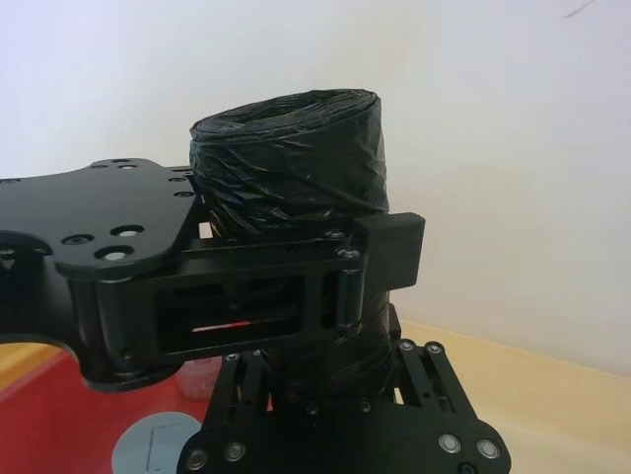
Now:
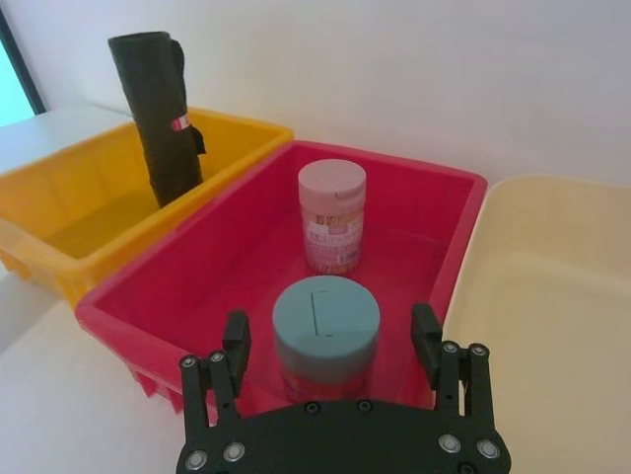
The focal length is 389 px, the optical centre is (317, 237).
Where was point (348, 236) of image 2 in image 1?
[212, 365]
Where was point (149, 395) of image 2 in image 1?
out of view
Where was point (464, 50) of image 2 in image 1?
hidden
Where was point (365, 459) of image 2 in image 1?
on the gripper
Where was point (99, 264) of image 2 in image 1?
out of view
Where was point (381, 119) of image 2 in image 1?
hidden
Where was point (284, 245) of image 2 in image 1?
hidden
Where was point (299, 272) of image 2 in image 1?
[169, 396]
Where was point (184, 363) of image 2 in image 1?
on the gripper
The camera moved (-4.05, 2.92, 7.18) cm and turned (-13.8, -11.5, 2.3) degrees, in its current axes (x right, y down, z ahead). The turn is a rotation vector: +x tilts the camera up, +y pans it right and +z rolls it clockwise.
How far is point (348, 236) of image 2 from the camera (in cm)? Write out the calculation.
Same point in image 1: (212, 365)
Lens distortion: small
Corrected for the turn = (212, 365) rotated by (13.8, 11.5, -2.3) degrees = (299, 267)
Disparity in x = 299 − 348 = -49 px
Pixels from centre = 299 − 317 = -18 px
Depth = (focal length × move right − pixels from centre × move ahead) ÷ disparity = (389 × (-4.05) − (-18) × 7.18) ÷ (-49) = (-1575.45 − (-129.24)) ÷ (-49) = -1446.21 ÷ (-49) = 29.5 cm
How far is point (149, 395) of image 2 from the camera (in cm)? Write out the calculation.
Same point in image 1: out of view, so can't triangulate
Depth by eye ≈ 23.7 cm
